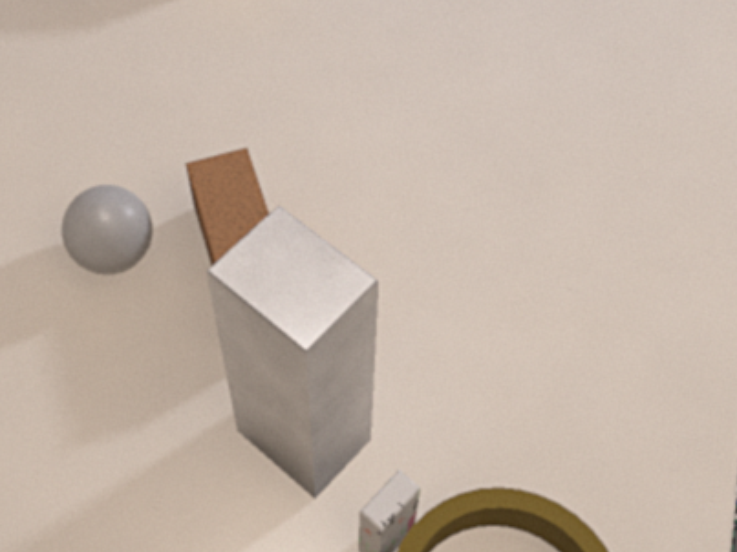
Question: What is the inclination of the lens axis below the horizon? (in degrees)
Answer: 60 deg

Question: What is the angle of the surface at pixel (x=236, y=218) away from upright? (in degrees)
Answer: 90 deg

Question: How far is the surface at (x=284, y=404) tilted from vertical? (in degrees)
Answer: 0 deg

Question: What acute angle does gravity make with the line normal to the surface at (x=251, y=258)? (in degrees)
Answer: 0 deg

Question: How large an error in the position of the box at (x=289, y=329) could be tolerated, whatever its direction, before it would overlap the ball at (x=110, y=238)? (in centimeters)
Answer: 9cm

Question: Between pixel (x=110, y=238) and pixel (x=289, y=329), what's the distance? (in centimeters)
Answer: 17cm

